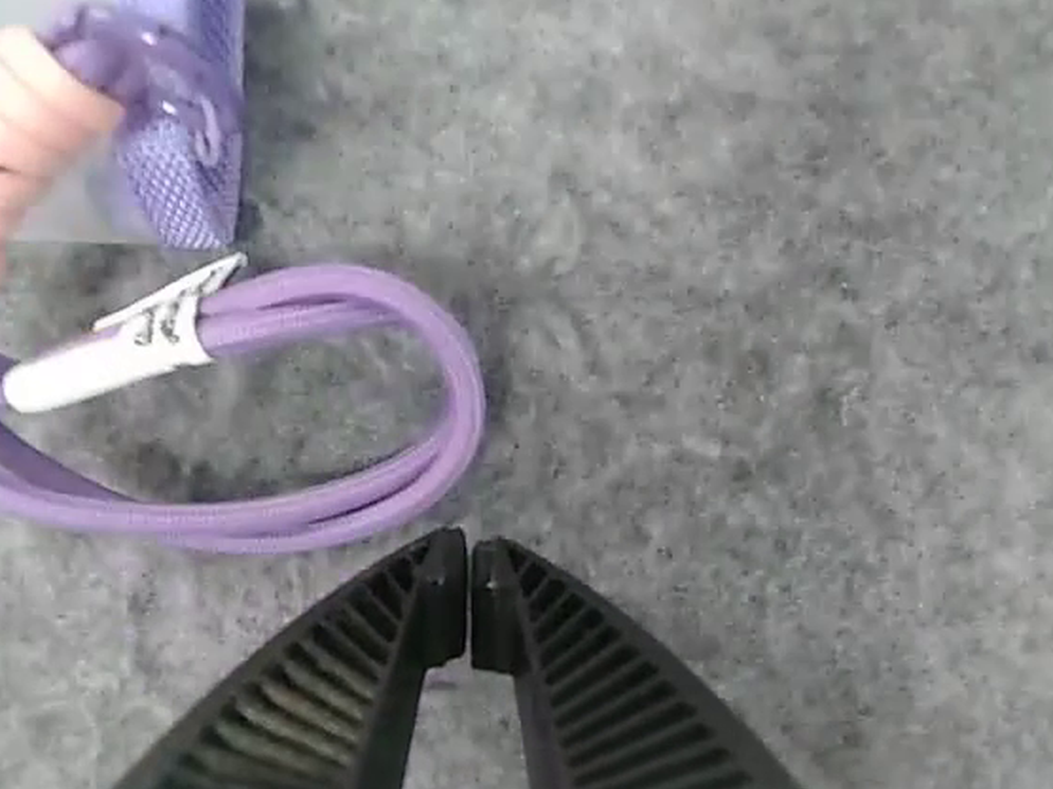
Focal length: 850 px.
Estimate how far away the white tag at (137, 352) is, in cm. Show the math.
Physical span ~ 1.1 cm
Edge pixels: (117, 312), (151, 378)
Span in pixels = sqrt((151 - 117)**2 + (378 - 312)**2) = 74 px
Distance from the camera = focal length * physical span / span in pixels = 850 * 1.1 / 74 = 12.6 cm
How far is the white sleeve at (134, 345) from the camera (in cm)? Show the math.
Physical span ~ 1.0 cm
Edge pixels: (118, 313), (150, 377)
Span in pixels = sqrt((150 - 118)**2 + (377 - 313)**2) = 72 px
Distance from the camera = focal length * physical span / span in pixels = 850 * 1.0 / 72 = 11.8 cm
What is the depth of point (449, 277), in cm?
14.4
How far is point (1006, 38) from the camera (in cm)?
15.6
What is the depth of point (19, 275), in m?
0.140
